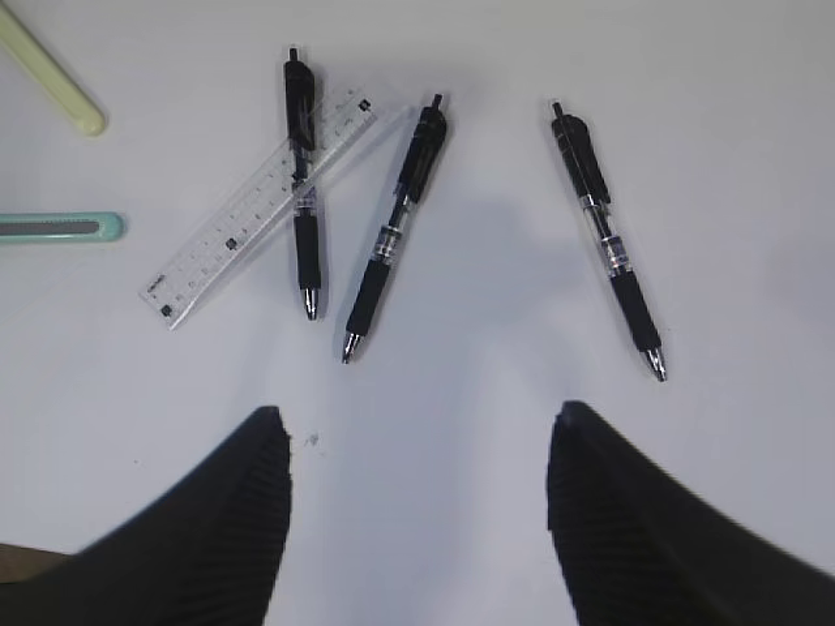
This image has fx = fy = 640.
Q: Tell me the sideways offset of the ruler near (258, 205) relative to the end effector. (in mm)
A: Left: 77 millimeters.
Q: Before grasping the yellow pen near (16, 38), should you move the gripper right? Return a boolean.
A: False
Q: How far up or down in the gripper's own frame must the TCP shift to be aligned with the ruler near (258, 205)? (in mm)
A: Down: 26 millimeters.
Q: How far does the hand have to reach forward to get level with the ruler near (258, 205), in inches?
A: 8.9 inches.
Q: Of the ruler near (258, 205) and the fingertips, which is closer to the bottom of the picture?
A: The fingertips.
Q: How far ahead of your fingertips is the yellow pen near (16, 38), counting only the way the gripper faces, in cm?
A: 29.4 centimeters.
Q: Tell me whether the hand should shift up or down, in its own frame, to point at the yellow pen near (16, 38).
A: Up.
